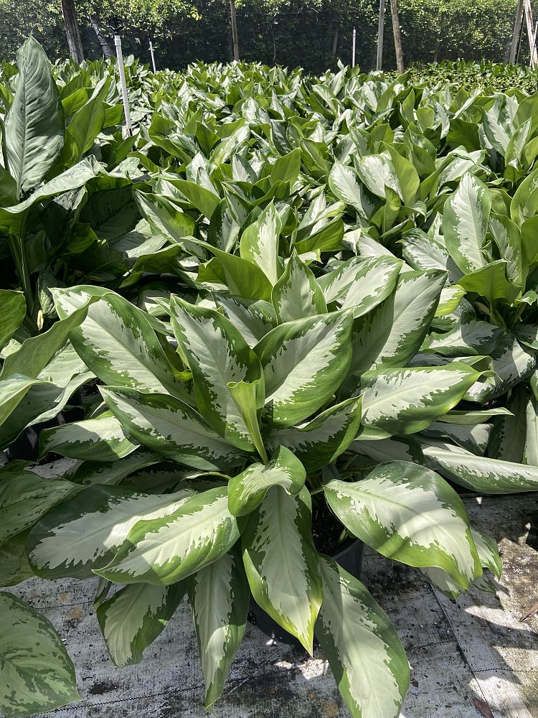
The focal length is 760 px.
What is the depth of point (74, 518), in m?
1.067
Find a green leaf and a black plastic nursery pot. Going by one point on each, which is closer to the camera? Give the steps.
Green leaf: pixel (284, 562), depth ≈ 105.6 cm
Black plastic nursery pot: pixel (343, 558), depth ≈ 125.6 cm
Compare the depths: 105.6 < 125.6
Answer: green leaf
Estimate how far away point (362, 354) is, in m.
1.189
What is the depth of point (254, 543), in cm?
107.2
